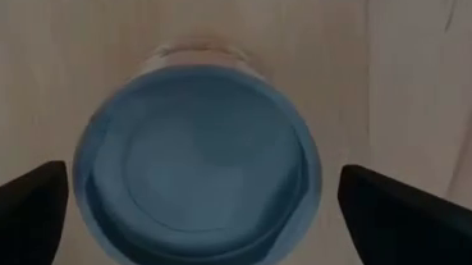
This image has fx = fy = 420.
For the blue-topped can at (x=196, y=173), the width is 7 cm.
